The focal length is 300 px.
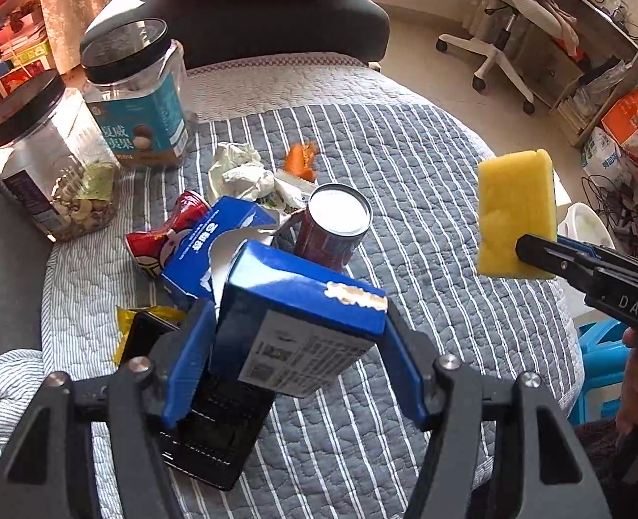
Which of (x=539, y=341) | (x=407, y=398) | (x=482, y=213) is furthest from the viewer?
(x=539, y=341)

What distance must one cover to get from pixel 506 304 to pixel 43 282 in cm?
52.5

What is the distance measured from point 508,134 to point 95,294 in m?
1.30

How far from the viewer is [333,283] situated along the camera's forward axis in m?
0.10

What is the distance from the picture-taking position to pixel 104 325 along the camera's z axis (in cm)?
23.2

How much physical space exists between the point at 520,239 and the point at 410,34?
60.64 inches

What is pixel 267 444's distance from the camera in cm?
22.3

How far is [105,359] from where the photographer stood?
21.9 centimetres

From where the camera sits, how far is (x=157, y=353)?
7.6 cm

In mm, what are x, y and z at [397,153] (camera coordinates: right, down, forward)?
(107, -139, 376)

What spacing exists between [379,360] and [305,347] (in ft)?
0.62

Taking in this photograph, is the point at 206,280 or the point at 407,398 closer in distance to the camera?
the point at 407,398

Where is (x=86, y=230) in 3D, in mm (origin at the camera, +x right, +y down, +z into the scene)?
(-250, -25, 255)

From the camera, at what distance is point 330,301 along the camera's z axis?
0.313 feet

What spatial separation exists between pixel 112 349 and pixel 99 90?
0.24 metres

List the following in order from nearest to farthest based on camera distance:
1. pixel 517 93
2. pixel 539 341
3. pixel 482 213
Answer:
pixel 482 213 < pixel 539 341 < pixel 517 93

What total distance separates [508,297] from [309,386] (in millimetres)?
308

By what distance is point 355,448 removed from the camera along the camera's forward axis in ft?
0.76

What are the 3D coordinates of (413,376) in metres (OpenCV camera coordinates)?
(0.026, 0.032, 0.075)

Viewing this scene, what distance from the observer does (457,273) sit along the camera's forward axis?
32.0 cm

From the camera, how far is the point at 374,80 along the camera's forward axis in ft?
1.41

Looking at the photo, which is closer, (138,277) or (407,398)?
(407,398)

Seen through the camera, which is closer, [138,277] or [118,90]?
[118,90]
